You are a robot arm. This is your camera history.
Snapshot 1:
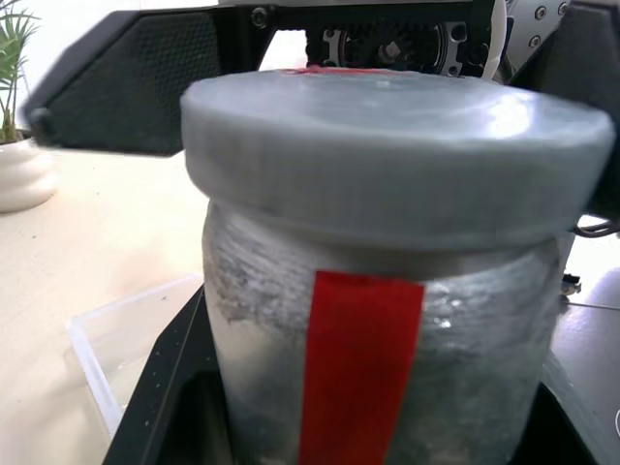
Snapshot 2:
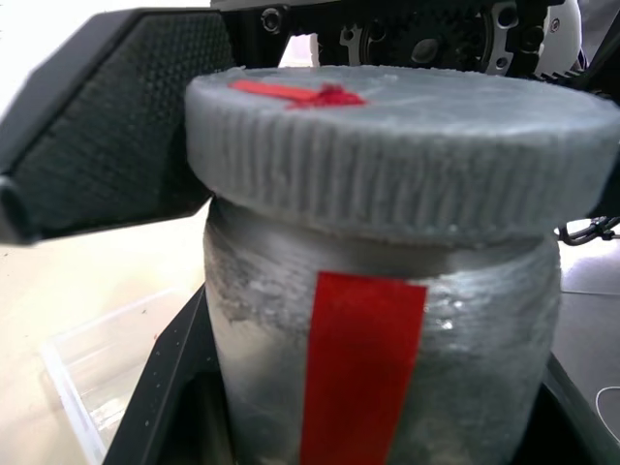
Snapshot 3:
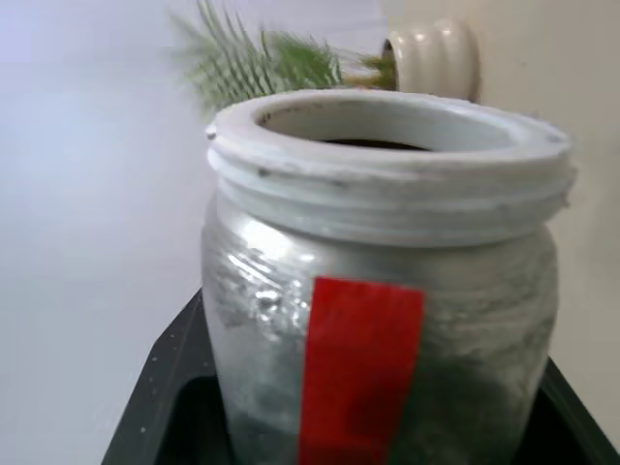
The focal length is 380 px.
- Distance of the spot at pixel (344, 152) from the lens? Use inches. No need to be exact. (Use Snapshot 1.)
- 2 inches
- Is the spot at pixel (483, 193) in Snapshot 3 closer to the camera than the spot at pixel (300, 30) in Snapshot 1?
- Yes
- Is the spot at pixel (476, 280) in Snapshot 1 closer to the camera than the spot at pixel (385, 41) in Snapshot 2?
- Yes
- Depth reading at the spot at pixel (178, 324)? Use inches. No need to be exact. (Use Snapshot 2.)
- 3 inches
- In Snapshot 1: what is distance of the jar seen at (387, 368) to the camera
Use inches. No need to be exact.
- 2 inches
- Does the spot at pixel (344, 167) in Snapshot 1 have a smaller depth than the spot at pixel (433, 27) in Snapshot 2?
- Yes
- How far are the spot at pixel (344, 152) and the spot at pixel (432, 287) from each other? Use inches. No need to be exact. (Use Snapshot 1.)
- 1 inch
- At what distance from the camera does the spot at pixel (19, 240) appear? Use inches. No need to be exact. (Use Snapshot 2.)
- 2 inches
